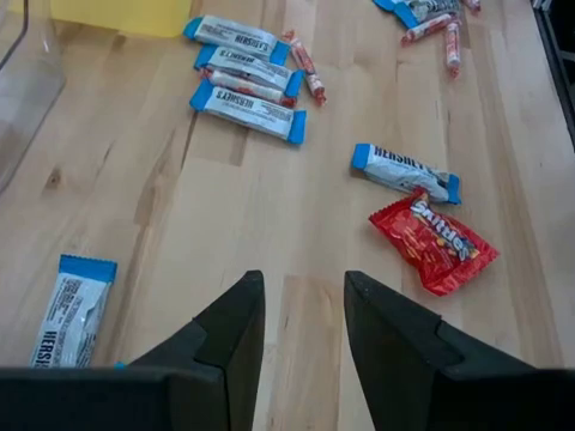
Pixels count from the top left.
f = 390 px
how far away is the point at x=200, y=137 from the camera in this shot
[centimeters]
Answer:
30.6
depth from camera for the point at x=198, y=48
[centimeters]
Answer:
34.8
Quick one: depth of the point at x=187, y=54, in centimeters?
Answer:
34.3
